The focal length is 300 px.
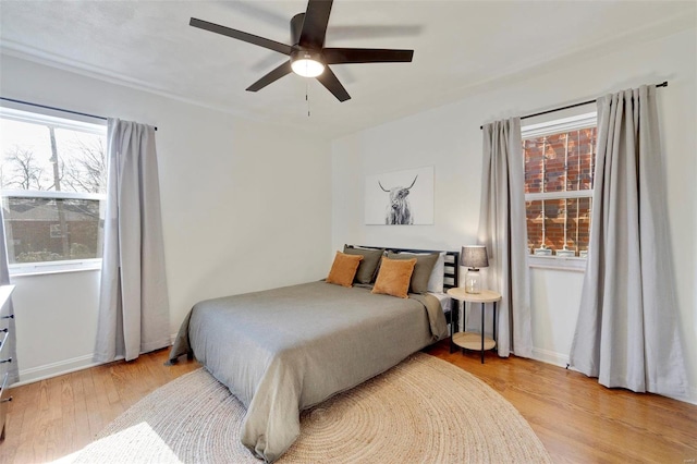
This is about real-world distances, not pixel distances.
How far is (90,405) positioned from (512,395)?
3.09 meters

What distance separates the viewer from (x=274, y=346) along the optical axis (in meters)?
1.94

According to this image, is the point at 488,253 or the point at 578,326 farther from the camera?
the point at 488,253

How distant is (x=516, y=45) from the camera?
2.32 meters

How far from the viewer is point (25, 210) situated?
2.56m

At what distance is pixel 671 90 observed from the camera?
2215 millimetres

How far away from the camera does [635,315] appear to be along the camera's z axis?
223cm

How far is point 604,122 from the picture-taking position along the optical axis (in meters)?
2.40

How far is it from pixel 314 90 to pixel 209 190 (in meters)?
1.61

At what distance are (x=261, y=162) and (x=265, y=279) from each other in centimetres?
152

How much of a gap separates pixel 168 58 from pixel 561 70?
11.0ft

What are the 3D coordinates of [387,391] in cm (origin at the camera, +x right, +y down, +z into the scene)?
(30, 125, 238)

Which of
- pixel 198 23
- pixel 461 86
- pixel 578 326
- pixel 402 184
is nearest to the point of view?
pixel 198 23

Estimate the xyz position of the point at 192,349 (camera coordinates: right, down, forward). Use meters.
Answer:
(-1.44, 1.08, 2.81)

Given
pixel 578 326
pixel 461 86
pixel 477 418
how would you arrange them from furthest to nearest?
pixel 461 86, pixel 578 326, pixel 477 418

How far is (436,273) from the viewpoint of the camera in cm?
339

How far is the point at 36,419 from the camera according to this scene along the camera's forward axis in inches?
79.4

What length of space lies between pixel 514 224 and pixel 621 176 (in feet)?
2.70

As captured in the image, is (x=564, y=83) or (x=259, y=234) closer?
(x=564, y=83)

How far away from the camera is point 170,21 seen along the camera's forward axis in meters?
2.03

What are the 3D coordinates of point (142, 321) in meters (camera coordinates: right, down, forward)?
(-1.99, 0.87, 2.94)

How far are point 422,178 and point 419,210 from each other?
0.40m
